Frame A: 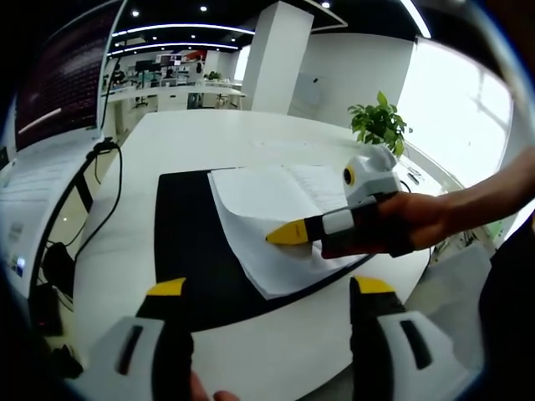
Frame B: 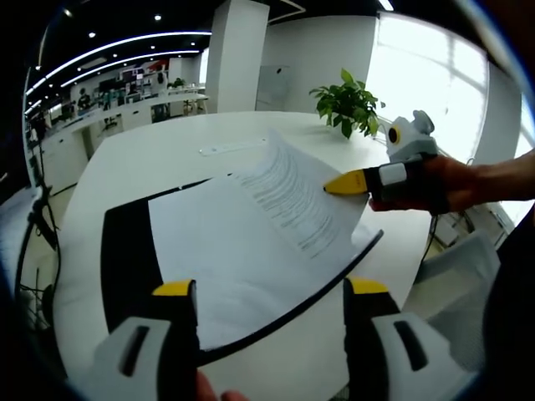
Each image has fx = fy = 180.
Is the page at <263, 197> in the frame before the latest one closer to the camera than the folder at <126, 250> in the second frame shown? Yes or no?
No.
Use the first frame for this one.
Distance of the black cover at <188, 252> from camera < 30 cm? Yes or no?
Yes.
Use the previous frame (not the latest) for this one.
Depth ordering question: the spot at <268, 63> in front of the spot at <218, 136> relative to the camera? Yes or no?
No.
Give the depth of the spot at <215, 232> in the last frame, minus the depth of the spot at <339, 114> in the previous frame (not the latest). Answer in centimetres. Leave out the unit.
-229.4
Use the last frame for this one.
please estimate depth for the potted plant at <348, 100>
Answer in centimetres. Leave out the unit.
73.0
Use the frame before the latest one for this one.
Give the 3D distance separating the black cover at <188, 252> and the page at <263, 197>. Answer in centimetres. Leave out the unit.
17.9
